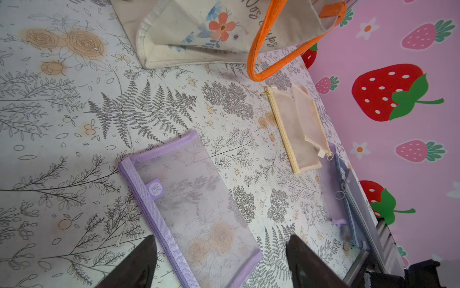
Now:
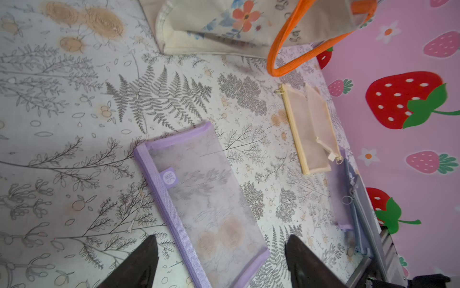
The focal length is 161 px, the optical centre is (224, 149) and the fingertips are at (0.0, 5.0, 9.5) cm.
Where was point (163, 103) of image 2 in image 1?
[147, 116]
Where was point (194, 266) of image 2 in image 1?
[185, 274]
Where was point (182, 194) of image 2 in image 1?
[170, 204]
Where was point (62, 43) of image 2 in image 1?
[43, 68]
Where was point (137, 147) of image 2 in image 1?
[122, 161]
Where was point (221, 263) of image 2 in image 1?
[213, 269]
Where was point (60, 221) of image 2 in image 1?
[47, 241]
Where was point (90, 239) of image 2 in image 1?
[78, 256]
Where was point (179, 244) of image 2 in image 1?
[169, 254]
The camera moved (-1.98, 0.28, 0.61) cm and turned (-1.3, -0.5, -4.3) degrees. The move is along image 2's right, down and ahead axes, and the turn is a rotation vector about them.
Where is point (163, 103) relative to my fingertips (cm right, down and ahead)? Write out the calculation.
Match in image 1: (147, 116)
Lens distortion: small
Without the rotation = (147, 116) rotated by (1.3, 0.5, 4.3) degrees = (151, 107)
Disparity in x = 151 - 163 = -12 px
Pixels from centre = 151 - 224 = -73 px
Depth = (focal length * move right - pixels from centre * move ahead) / disparity = (161 * (-1.98) - (-73) * 0.61) / (-12) = (-318.78 - (-44.53)) / (-12) = -274.25 / (-12) = 22.9 cm
Right of the camera ≈ -8.6 cm
Down from the camera ≈ -6.1 cm
From the fingertips = (right, down, depth) - fingertips = (-8.6, -6.1, 22.9) - (0.0, 5.0, 9.5) = (-8.6, -11.1, 13.4) cm
If I closed now, would that point be between the fingertips? no
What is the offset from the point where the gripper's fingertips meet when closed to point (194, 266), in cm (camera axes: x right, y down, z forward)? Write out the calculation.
Match in image 1: (185, 274)
Lens distortion: small
Without the rotation = (185, 274) rotated by (1.3, 0.5, 4.3) degrees = (178, 265)
Disparity in x = 178 - 194 = -16 px
Pixels from centre = 178 - 224 = -46 px
Depth = (focal length * move right - pixels from centre * move ahead) / disparity = (161 * (-1.98) - (-46) * 0.61) / (-16) = (-318.78 - (-28.06)) / (-16) = -290.72 / (-16) = 18.2 cm
Right of the camera ≈ -3.4 cm
Down from the camera ≈ 12.4 cm
From the fingertips = (right, down, depth) - fingertips = (-3.4, 12.4, 18.2) - (0.0, 5.0, 9.5) = (-3.4, 7.4, 8.7) cm
If I closed now, would that point be between the fingertips? no
